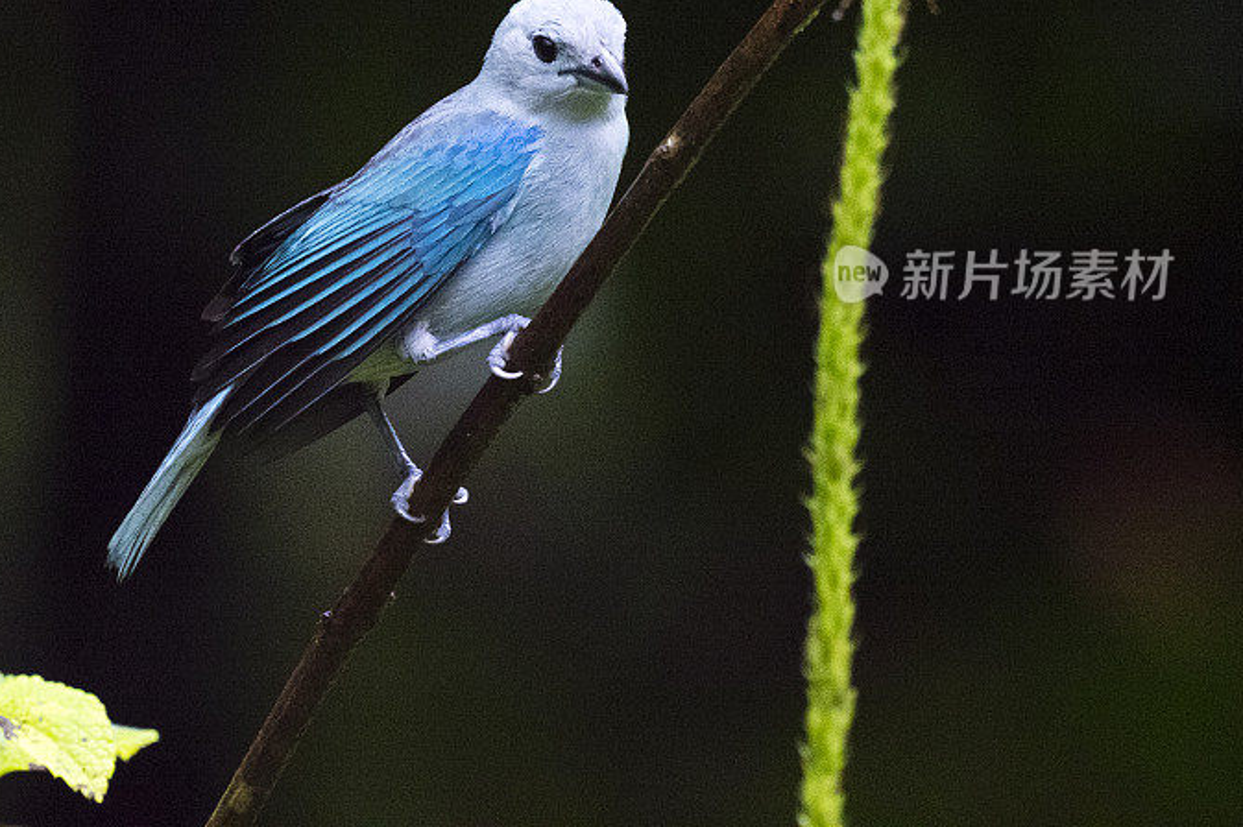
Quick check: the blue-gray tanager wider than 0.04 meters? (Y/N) Y
